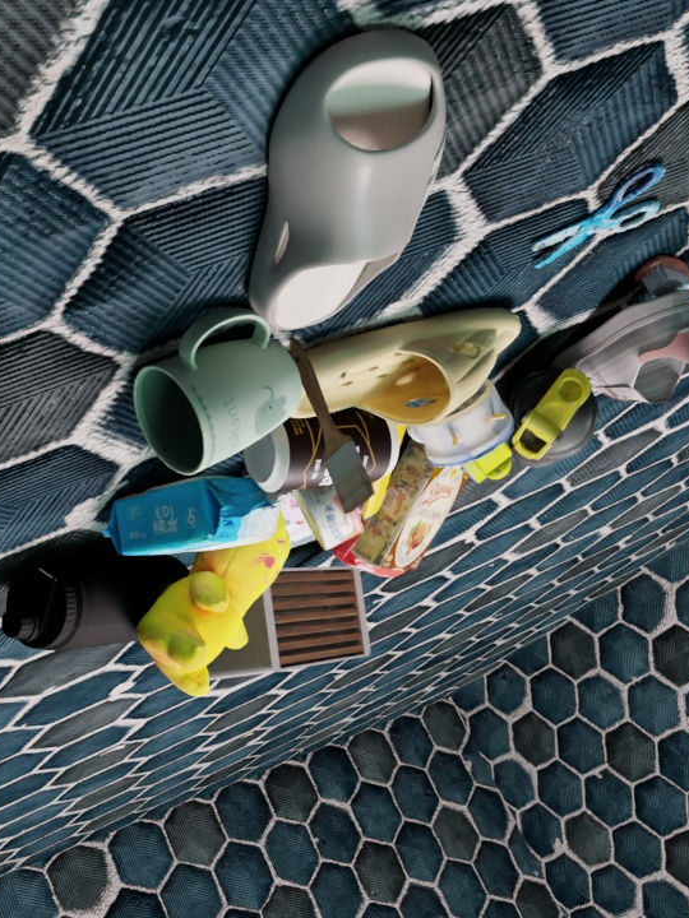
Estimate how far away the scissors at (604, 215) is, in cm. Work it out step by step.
Edge pixels: (534, 266), (663, 176)
Real span across the line of sight ≈ 13.2 cm
Span in pixels = √((663 − 534)² + (266 − 176)²) = 157 px
Focal length ≈ 1170 px
Depth = focal length × real span ÷ span in pixels = 1170 × 13.2 ÷ 157 = 98.4 cm
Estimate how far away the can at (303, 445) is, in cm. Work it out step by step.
Edge pixels: (243, 458), (398, 440)
Real span across the line of sight ≈ 14.0 cm
Span in pixels = √((398 − 243)² + (458 − 440)²) = 156 px
Depth = focal length × real span ÷ span in pixels = 1170 × 14.0 ÷ 156 = 105.0 cm
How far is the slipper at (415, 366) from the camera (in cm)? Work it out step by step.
Edge pixels: (316, 377), (521, 326)
Real span across the line of sight ≈ 18.4 cm
Span in pixels = √((521 − 316)² + (377 − 326)²) = 211 px
Depth = focal length × real span ÷ span in pixels = 1170 × 18.4 ÷ 211 = 102.0 cm
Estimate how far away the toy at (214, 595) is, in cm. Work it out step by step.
Edge pixels: (283, 520), (161, 671)
Real span across the line of sight ≈ 19.0 cm
Span in pixels = √((283 − 161)² + (671 − 520)²) = 194 px
Depth = focal length × real span ÷ span in pixels = 1170 × 19.0 ÷ 194 = 114.6 cm
